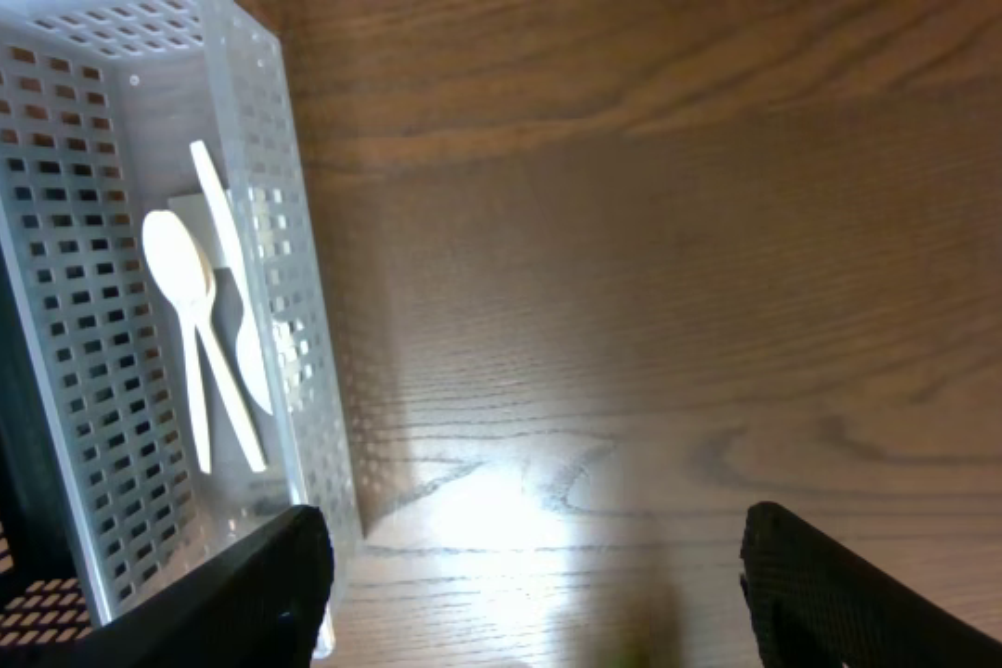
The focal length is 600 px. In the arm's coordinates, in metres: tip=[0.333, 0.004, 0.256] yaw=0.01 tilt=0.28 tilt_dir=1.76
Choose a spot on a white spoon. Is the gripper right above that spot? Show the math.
White spoon: at (182, 269)
Where the gripper would land: (550, 320)
Offset right in the picture ≈ -0.214 m
Offset up in the picture ≈ 0.028 m
Picture right, in the arm's axes = (cos(yaw), sin(yaw)) = (cos(0.01), sin(0.01)) = (1.000, 0.010)
Picture up, in the arm's axes = (-sin(yaw), cos(yaw)) = (-0.010, 1.000)
Move = offset right × picture right + offset up × picture up = -0.214 × (1.000, 0.010) + 0.028 × (-0.010, 1.000) = (-0.214, 0.026) m
Goal = tip + move = (0.333, 0.004) + (-0.214, 0.026) = (0.119, 0.030) m
Length of the move = √((-0.214)² + 0.026²) = 0.216 m
Lined up (within 0.02 m)? 0.216 ≥ 0.02, so no
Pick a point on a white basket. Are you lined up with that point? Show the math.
White basket: at (99, 82)
Where the gripper would land: (550, 320)
Offset right in the picture ≈ -0.258 m
Offset up in the picture ≈ 0.134 m
Picture right, in the arm's axes = (cos(yaw), sin(yaw)) = (cos(0.01), sin(0.01)) = (1.000, 0.010)
Picture up, in the arm's axes = (-sin(yaw), cos(yaw)) = (-0.010, 1.000)
Move = offset right × picture right + offset up × picture up = -0.258 × (1.000, 0.010) + 0.134 × (-0.010, 1.000) = (-0.259, 0.131) m
Goal = tip + move = (0.333, 0.004) + (-0.259, 0.131) = (0.074, 0.135) m
Length of the move = √((-0.259)² + 0.131²) = 0.290 m
Lined up (within 0.02 m)? 0.290 ≥ 0.02, so no
